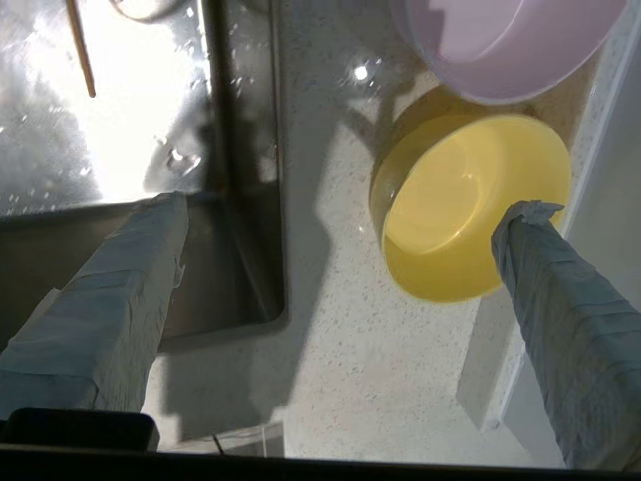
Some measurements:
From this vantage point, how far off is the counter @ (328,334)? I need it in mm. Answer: 327 millimetres
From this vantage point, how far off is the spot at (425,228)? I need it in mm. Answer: 290 millimetres
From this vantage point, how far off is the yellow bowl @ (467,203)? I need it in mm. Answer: 289 millimetres
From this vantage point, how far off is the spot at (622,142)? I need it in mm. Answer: 248 millimetres
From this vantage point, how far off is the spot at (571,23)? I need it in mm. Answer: 217 millimetres
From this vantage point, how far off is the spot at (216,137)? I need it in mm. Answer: 429 millimetres
